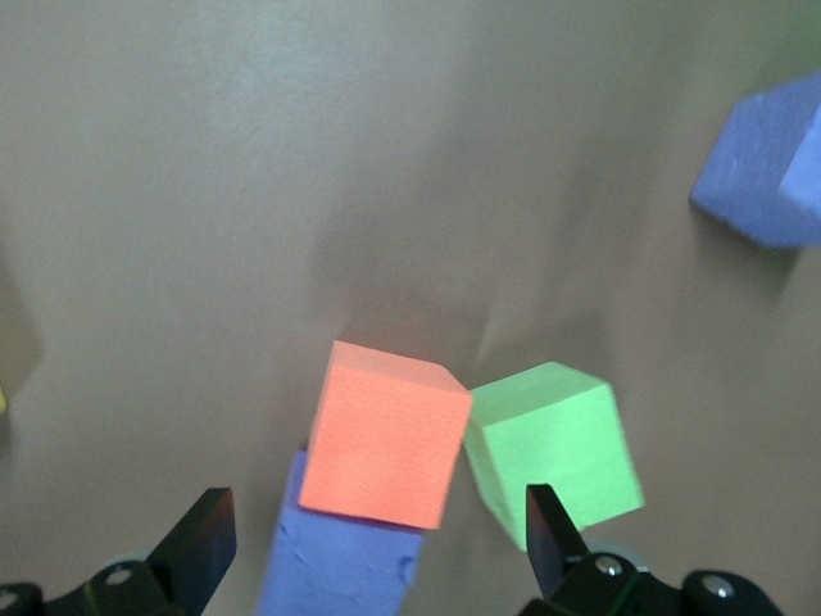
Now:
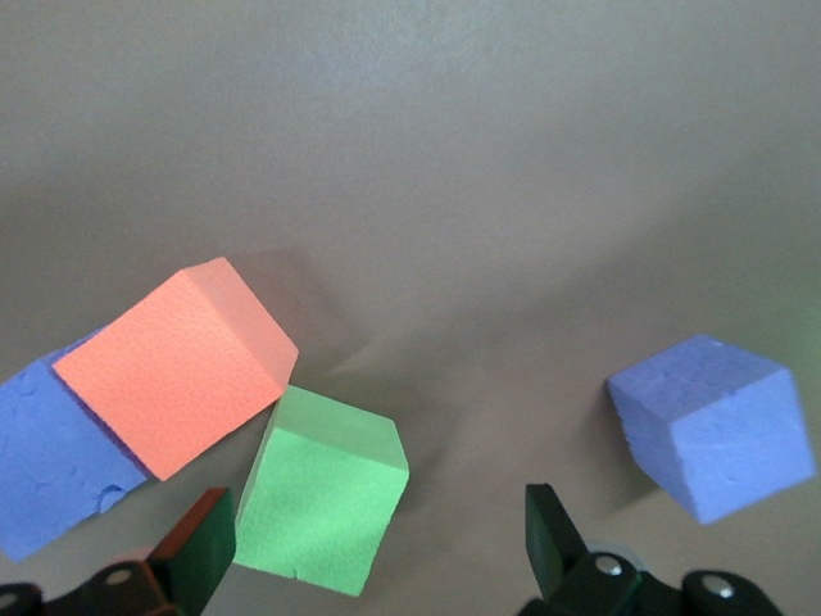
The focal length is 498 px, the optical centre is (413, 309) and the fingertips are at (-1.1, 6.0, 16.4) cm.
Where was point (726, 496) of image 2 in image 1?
out of view
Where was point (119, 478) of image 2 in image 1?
[402, 549]
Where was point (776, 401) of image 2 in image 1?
out of view
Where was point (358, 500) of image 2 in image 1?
[585, 433]
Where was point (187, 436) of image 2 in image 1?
[429, 483]
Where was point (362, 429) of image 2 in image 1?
[539, 383]
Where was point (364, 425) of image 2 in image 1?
[537, 379]
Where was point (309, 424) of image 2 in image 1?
[501, 407]
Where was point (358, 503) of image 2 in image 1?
[588, 436]
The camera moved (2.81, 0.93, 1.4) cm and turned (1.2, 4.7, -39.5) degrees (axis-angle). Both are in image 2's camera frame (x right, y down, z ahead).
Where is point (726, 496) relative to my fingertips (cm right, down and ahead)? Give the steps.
Same point in image 1: out of view, so can't triangulate
Depth ≈ 22.9 cm
Right of the camera ≈ 14.6 cm
Down from the camera ≈ 8.7 cm
Offset = (right, down, depth) - fingertips = (14.6, 8.7, 22.9) - (-1.1, 6.0, 16.4) = (15.7, 2.7, 6.5) cm
Is that point where the fingertips would close? no
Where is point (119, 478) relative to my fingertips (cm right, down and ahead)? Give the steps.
Same point in image 1: (402, 549)
Lens distortion: small
Corrected for the turn = (402, 549) rotated by (-1.2, -4.7, 39.5) degrees = (206, 488)
Disparity in x = 206 - 119 = 87 px
Pixels from centre = 206 - 413 = -207 px
Depth = (focal length × move right - pixels from centre × move ahead) / disparity = (498 × 2.81 - (-207) × 1.4) / 87 = (1399.38 - (-289.8)) / 87 = 1689.18 / 87 = 19.4 cm
Right of the camera = (x - centre x) × depth / focal length = (119 - 413) × 19.4 / 498 = -11.5 cm
Down from the camera = (y - centre y) × depth / focal length = (478 - 309) × 19.4 / 498 = 6.6 cm
Offset = (right, down, depth) - fingertips = (-11.5, 6.6, 19.4) - (-1.1, 6.0, 16.4) = (-10.4, 0.6, 3.0) cm
Is that point where the fingertips would close? no
